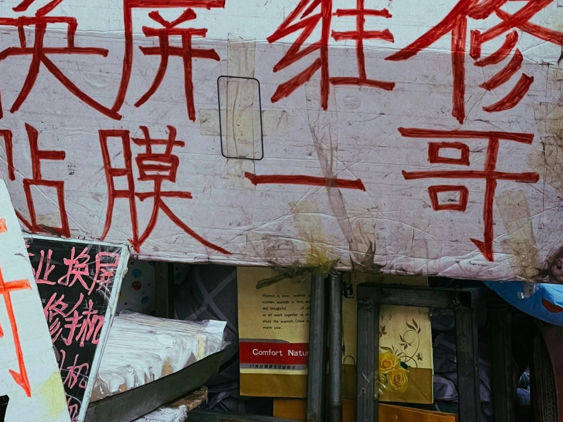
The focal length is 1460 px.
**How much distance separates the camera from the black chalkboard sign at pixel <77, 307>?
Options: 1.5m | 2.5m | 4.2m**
2.5m

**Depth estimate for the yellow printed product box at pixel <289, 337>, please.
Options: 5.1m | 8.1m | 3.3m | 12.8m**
3.3m

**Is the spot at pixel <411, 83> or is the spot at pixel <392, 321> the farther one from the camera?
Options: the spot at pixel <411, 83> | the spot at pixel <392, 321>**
the spot at pixel <392, 321>

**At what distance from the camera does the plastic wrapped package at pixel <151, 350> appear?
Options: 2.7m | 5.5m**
2.7m

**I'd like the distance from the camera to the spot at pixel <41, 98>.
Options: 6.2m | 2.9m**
2.9m

